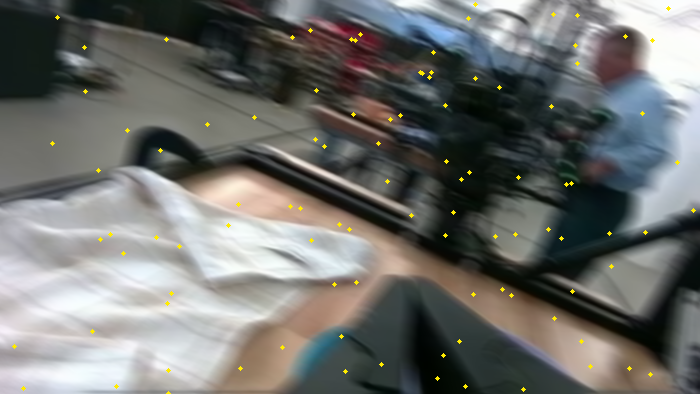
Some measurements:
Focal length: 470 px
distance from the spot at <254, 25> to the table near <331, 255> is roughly 500cm
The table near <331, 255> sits 58cm from the camera.
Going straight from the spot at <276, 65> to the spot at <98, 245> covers 522cm.
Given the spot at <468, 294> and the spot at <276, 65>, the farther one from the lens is the spot at <276, 65>.
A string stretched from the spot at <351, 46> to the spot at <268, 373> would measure 486cm.
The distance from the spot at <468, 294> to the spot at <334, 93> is 460cm.
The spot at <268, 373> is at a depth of 36cm.
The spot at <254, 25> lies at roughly 509cm from the camera.
